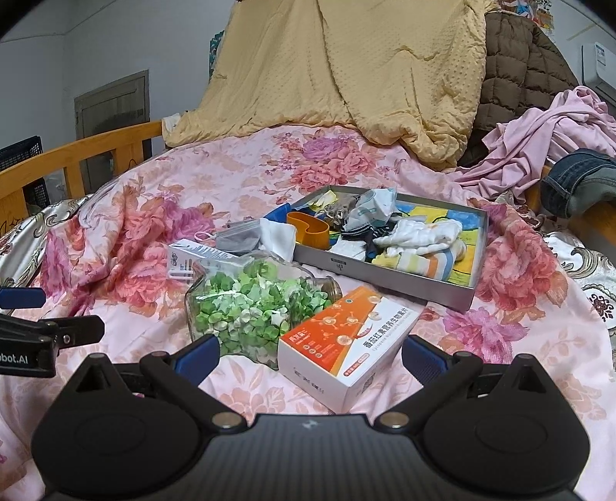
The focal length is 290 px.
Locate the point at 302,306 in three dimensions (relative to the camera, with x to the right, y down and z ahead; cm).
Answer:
(-0.8, 3.7, 27.8)

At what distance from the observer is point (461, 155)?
74.2cm

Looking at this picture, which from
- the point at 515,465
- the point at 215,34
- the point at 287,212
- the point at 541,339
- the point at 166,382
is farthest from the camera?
the point at 215,34

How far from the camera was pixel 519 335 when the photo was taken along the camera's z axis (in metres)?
0.23

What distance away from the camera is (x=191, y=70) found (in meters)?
1.20

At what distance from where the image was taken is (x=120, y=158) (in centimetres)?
65.7

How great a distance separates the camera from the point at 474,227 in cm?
44.1

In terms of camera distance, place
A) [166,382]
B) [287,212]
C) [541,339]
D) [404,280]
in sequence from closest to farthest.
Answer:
[166,382]
[541,339]
[404,280]
[287,212]

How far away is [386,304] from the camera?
11.15 inches

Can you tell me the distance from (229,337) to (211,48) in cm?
155.4

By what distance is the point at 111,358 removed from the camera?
8.36 inches

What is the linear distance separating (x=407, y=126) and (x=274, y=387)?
0.75 metres

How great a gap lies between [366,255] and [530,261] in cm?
22.9

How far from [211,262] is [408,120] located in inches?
27.88

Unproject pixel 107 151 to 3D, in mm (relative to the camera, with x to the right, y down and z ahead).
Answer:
(-567, -326, 598)

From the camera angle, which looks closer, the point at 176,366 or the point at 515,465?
the point at 515,465

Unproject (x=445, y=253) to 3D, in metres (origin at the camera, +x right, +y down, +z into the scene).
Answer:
(0.164, -0.019, 0.324)

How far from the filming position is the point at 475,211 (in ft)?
1.47

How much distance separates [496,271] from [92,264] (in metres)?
0.53

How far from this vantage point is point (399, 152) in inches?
29.17

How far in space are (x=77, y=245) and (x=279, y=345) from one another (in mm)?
344

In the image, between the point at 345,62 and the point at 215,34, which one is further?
the point at 215,34

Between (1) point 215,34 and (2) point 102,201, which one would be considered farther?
(1) point 215,34
